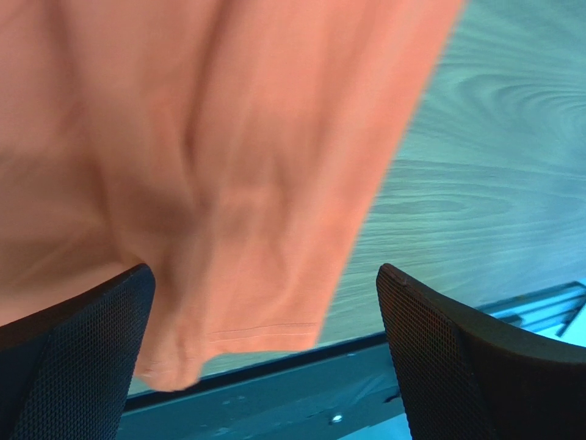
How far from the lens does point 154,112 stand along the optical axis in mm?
136

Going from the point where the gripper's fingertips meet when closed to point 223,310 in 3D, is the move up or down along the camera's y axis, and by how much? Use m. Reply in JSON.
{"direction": "down", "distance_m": 0.026}

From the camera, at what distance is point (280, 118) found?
0.17 metres

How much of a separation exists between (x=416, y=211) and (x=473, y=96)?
7.4 cm

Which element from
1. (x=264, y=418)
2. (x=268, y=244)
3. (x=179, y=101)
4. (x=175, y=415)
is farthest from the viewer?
(x=264, y=418)

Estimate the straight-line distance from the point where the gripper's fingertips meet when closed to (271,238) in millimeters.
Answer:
49

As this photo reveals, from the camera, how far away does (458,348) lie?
3.29 inches

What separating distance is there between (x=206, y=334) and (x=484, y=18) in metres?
0.21

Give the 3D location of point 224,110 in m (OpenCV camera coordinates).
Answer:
(-0.026, -0.041, 0.149)

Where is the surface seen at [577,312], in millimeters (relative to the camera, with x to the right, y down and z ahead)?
(435, 142, 616)

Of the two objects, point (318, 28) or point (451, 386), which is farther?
point (318, 28)

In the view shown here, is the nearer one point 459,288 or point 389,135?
point 389,135

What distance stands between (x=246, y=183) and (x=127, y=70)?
66mm

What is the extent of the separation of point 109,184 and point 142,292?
4.0 centimetres

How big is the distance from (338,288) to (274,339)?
0.05 metres

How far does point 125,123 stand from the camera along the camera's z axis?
0.13 meters

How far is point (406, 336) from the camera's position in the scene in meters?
0.12

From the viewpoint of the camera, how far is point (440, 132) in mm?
227

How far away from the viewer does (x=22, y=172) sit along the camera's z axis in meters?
0.12

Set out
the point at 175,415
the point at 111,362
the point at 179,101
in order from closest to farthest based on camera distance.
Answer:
1. the point at 111,362
2. the point at 179,101
3. the point at 175,415

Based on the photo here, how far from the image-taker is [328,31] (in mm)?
156

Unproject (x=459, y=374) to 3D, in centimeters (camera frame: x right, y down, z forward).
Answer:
(3.5, 3.2, 8.3)

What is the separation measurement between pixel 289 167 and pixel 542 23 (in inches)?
6.76

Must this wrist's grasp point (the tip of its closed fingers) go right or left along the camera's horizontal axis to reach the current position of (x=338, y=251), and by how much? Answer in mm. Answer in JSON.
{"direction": "right", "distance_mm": 36}

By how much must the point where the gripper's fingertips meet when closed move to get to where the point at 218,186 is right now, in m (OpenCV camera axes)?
(-0.020, -0.034, 0.014)

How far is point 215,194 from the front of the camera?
0.534ft

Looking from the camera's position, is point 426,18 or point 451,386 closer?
point 451,386
